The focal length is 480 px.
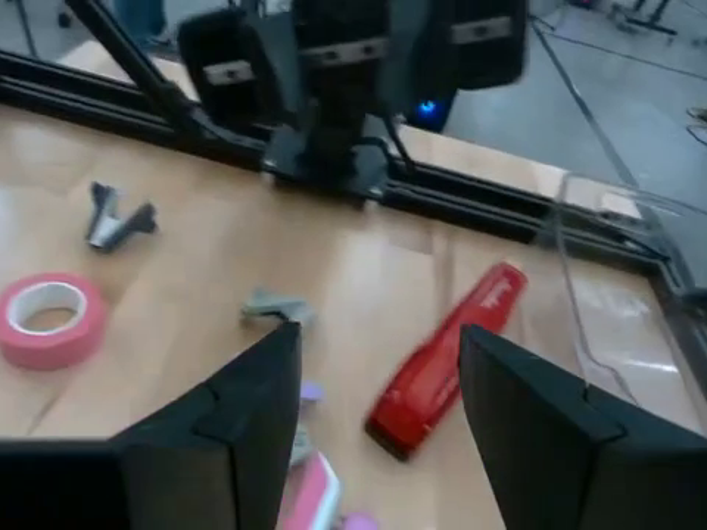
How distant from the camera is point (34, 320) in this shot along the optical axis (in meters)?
0.31

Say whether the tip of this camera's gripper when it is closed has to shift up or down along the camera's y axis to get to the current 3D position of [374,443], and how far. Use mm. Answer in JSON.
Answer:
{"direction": "down", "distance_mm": 97}

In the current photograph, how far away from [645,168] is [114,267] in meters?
3.10

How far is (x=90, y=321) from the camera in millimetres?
292

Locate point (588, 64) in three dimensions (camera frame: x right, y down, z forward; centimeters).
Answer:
(193.7, -166.0, 396.3)

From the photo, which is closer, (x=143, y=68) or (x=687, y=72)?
(x=143, y=68)

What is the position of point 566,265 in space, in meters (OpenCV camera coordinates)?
(0.217, 0.001, 0.492)

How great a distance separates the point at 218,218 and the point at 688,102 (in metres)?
4.57

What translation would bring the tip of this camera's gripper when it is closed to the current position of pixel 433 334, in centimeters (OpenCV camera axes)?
(4.6, 2.9, 21.1)

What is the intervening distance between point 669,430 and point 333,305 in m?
0.33

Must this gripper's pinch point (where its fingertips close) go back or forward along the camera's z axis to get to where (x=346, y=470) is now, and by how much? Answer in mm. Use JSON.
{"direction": "forward", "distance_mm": 181}

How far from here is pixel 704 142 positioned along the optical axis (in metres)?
3.31

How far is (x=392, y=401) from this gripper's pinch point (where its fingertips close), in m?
0.19

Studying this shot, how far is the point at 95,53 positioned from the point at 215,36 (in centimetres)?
41.7

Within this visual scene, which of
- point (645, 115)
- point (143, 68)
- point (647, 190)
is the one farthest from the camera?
point (645, 115)

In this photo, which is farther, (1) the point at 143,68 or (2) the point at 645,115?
(2) the point at 645,115

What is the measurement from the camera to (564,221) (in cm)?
52.5

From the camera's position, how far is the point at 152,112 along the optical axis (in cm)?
48.2

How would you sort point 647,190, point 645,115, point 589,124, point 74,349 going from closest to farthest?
point 74,349 < point 647,190 < point 589,124 < point 645,115

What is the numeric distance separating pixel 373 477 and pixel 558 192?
1.441 ft

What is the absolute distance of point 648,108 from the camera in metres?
3.53

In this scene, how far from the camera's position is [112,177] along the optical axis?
16.75 inches

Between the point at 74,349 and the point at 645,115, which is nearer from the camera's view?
the point at 74,349

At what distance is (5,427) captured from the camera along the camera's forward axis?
0.850 feet

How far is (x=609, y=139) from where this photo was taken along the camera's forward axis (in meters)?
2.94

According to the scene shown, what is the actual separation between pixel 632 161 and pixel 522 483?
3214 millimetres

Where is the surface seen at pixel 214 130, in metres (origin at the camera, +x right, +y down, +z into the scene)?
(-0.138, -0.134, 0.468)
